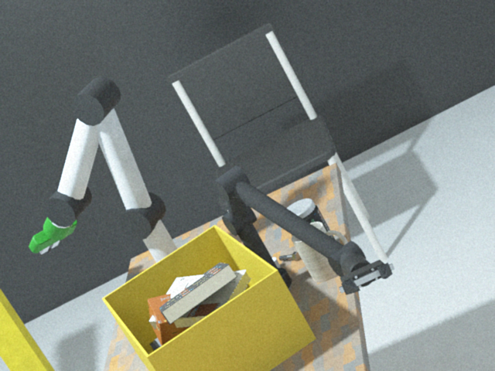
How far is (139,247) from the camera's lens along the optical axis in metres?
5.190

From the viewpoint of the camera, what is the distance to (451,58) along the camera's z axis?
4.979m

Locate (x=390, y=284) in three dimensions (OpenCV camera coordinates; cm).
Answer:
(47.7, 33.3, 394.7)

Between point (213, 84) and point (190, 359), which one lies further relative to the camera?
point (213, 84)

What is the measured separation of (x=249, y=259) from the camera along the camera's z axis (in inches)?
97.31

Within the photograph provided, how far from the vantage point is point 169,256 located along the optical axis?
2625mm

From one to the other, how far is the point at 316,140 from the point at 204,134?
1.477ft

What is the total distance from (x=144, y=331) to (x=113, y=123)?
0.492 metres

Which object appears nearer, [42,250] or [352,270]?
[352,270]

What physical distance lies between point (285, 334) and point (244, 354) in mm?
92

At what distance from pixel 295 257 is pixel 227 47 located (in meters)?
1.681

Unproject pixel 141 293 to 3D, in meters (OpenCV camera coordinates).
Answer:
(-0.236, 0.240, 2.619)

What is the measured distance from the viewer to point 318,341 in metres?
2.324

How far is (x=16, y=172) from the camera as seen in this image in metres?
5.037

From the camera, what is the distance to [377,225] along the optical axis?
4.397 metres

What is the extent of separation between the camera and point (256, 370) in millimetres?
2306

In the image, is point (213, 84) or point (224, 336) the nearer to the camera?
point (224, 336)
